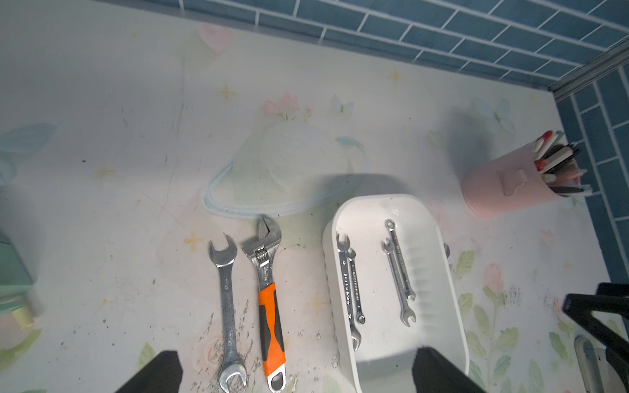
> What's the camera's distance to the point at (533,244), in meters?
0.513
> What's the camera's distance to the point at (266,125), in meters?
0.388
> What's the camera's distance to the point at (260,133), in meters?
0.381
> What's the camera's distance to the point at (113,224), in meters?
0.283
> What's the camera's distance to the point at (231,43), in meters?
0.411
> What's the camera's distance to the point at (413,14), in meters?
0.478
